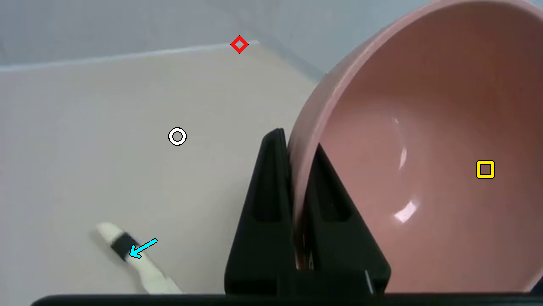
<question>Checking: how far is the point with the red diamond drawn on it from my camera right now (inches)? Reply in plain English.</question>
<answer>32.5 inches or so.</answer>
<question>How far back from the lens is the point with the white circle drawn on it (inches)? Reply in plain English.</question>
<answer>Roughly 18.7 inches from the viewpoint.</answer>
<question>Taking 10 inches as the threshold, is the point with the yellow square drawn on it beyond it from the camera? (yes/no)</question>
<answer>no</answer>
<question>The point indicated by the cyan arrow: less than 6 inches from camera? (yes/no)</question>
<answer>no</answer>
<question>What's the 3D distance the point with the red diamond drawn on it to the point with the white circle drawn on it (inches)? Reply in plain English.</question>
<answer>~18.4 inches</answer>
